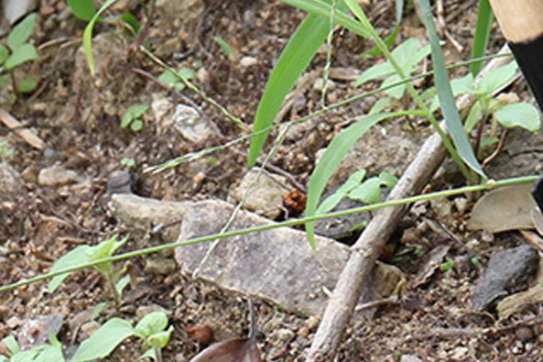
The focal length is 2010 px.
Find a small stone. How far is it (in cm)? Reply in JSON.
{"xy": [269, 260], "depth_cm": 57.9}
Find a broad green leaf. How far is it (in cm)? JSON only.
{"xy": [443, 78], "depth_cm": 51.5}
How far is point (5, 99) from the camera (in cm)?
67.6
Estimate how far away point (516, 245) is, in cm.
58.3
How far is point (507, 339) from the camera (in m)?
0.554
